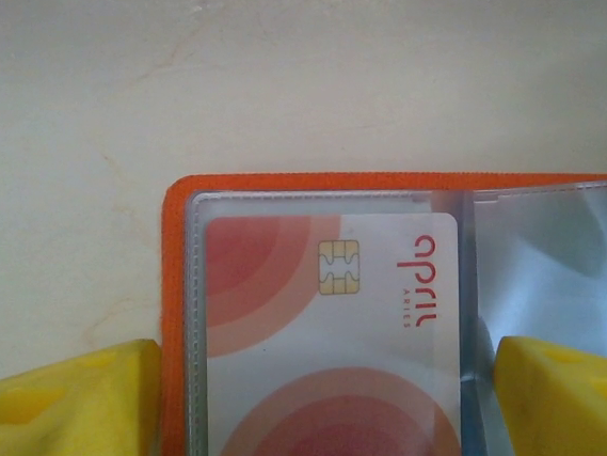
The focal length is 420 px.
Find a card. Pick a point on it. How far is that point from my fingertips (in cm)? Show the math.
Where the fingertips would meet: pixel (328, 359), depth ≈ 9.4 cm
Card: pixel (334, 308), depth ≈ 9.2 cm
Forward = object depth − fingertip depth = 9.2 − 9.4 = -0.2 cm
Right of the fingertips ≈ 0.1 cm
Down from the fingertips ≈ -1.2 cm
Straight-line distance = √(forward² + right² + down²) = √((-0.2)² + 0.1² + (-1.2)²) = 1.2 cm
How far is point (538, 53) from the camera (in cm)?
11.0
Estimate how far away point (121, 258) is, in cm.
9.4
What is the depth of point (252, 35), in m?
0.099
